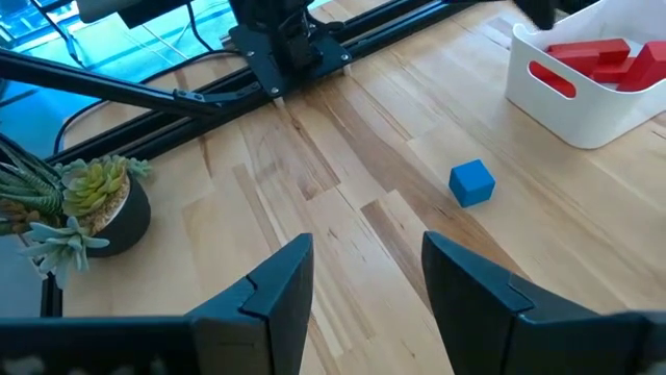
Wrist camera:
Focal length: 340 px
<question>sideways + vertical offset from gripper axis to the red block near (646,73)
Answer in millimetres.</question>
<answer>right 291 millimetres, up 47 millimetres</answer>
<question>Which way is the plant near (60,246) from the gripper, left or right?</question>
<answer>left</answer>
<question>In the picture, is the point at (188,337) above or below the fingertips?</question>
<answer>below</answer>
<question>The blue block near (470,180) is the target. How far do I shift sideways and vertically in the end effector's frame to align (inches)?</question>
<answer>right 4.5 inches, down 1.9 inches</answer>
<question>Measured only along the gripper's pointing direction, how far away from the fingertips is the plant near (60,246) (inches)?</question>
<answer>approximately 6.2 inches</answer>
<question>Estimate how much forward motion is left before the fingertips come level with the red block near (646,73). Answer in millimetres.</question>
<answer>approximately 250 millimetres</answer>
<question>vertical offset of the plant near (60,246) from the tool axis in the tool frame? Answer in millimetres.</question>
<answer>down 92 millimetres</answer>
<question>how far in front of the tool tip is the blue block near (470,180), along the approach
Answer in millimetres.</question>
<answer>approximately 202 millimetres</answer>
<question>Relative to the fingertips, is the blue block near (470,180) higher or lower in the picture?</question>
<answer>higher</answer>
